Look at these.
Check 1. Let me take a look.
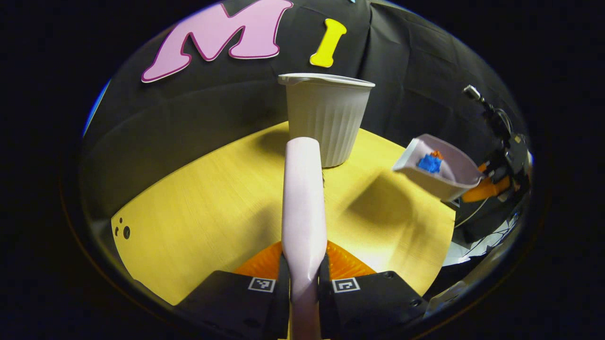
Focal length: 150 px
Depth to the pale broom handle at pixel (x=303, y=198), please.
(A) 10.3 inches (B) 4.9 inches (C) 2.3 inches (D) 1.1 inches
(B) 4.9 inches
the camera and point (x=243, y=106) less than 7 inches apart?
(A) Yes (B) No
(B) No
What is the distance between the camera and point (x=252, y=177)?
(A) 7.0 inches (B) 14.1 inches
(B) 14.1 inches
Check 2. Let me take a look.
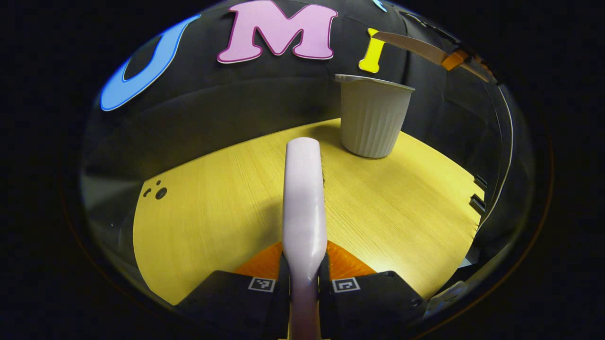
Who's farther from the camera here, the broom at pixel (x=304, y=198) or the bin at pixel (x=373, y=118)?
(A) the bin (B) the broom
(A) the bin
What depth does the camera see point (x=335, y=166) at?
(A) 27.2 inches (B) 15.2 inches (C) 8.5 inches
(B) 15.2 inches
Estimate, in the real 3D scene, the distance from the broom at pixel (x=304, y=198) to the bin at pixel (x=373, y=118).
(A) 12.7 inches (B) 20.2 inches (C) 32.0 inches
(A) 12.7 inches
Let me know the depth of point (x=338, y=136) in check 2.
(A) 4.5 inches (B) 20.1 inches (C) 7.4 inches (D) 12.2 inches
(B) 20.1 inches
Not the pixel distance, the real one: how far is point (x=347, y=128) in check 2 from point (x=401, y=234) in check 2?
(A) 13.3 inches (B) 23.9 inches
(A) 13.3 inches
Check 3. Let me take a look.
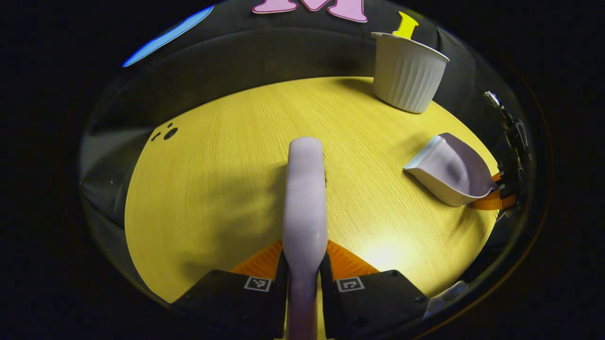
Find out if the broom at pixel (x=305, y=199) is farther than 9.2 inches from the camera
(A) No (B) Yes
(A) No
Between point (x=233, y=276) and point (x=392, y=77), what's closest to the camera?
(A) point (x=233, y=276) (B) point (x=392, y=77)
(A) point (x=233, y=276)
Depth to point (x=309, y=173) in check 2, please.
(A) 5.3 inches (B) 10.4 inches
(A) 5.3 inches
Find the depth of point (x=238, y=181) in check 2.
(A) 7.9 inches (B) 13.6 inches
(B) 13.6 inches
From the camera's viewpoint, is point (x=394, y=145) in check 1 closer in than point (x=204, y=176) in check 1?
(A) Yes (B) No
(B) No
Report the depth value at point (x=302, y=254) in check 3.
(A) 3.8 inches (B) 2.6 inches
(A) 3.8 inches
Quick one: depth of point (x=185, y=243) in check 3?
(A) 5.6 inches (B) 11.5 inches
(A) 5.6 inches
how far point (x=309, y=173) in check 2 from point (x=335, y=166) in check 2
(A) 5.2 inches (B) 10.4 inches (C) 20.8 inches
(B) 10.4 inches
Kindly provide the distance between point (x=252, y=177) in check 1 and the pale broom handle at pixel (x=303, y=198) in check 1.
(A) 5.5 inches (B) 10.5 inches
(B) 10.5 inches
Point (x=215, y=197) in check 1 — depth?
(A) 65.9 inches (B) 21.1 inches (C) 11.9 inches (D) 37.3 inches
(C) 11.9 inches
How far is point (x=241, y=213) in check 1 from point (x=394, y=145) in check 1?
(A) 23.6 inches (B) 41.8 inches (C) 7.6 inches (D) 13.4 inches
(A) 23.6 inches
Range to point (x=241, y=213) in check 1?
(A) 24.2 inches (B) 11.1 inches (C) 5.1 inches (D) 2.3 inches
(B) 11.1 inches
